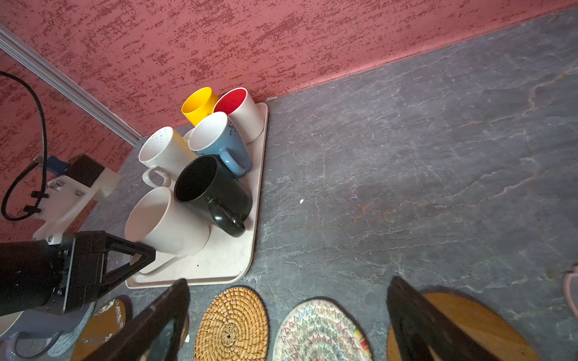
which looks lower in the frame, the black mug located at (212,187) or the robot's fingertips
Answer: In the frame, the robot's fingertips appear lower than the black mug located at (212,187).
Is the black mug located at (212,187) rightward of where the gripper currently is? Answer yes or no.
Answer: No.
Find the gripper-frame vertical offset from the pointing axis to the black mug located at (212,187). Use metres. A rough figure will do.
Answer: In the gripper's own frame, the vertical correction needed to align with the black mug located at (212,187) is 0.05 m down.
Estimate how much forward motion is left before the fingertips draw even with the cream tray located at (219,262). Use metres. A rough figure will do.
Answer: Depth-wise, along the approach, the cream tray located at (219,262) lies in front of the fingers by 0.17 m.
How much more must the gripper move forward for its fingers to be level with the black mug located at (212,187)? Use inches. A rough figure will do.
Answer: Moving straight along its axis, the tool tip reaches the level of the black mug located at (212,187) after 7 in.
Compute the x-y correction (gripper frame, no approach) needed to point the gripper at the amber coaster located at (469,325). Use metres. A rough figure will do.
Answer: To center the amber coaster located at (469,325) on the tool axis, the gripper moves 0.16 m right and 0.10 m down.
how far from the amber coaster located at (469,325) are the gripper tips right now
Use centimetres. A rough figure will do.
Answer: The amber coaster located at (469,325) lies roughly 19 cm from the fingertips.
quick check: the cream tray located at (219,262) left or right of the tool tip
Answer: To reach the cream tray located at (219,262), the hand has to go left.
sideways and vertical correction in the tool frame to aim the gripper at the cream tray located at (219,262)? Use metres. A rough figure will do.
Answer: In the end effector's frame, pointing the fingers straight at the cream tray located at (219,262) calls for a shift of 0.10 m left and 0.17 m down.
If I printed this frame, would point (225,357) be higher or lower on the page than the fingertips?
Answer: In the frame, point (225,357) appears lower than the fingertips.
